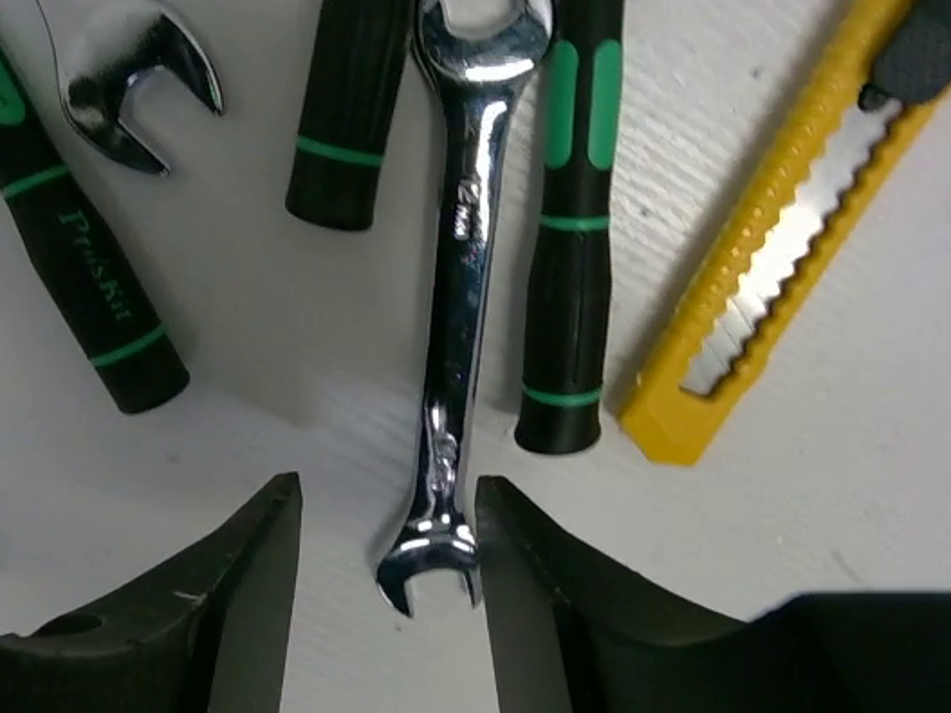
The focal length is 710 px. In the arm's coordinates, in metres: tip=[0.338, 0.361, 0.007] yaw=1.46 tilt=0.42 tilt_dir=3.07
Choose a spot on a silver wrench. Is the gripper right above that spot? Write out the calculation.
Silver wrench: at (116, 35)
Spot straight below the gripper: (387, 446)
Gap right in the image ≈ -0.048 m
Gap up in the image ≈ 0.087 m
Image right, in the arm's axes = (cos(yaw), sin(yaw)) = (cos(1.46), sin(1.46)) = (0.111, 0.994)
Image up, in the arm's axes = (-sin(yaw), cos(yaw)) = (-0.994, 0.111)
Move = gap right × image right + gap up × image up = -0.048 × (0.111, 0.994) + 0.087 × (-0.994, 0.111) = (-0.092, -0.038) m
New position = tip + move = (0.338, 0.361) + (-0.092, -0.038) = (0.246, 0.323) m
Length of the move = √((-0.092)² + (-0.038)²) = 0.100 m
Lined up (within 0.02 m)? 0.100 ≥ 0.02, so no
